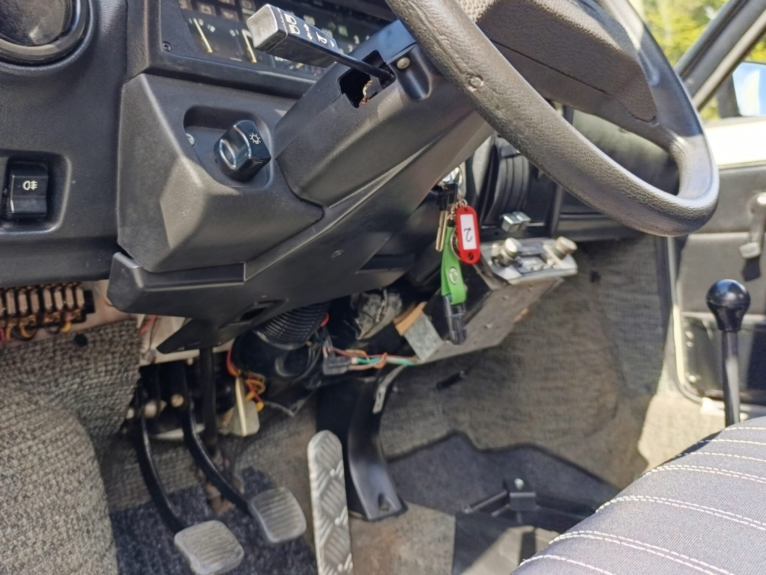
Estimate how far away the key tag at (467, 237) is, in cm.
57.0
